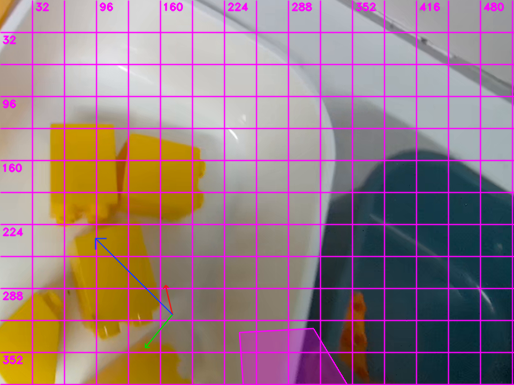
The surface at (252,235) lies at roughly 23.8 cm from the camera.
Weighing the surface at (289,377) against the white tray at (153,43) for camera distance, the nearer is the surface at (289,377).
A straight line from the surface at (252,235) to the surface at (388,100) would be 17.0 cm long.
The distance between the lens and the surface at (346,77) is 33.3 cm.
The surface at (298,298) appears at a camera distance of 18.9 cm.
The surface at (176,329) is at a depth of 22.3 cm.
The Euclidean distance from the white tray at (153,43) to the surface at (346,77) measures 16.5 cm.
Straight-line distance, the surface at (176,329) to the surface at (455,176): 16.2 cm.
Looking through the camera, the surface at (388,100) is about 34.6 cm away.
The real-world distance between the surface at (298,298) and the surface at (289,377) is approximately 2.8 cm.
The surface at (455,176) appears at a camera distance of 25.5 cm.
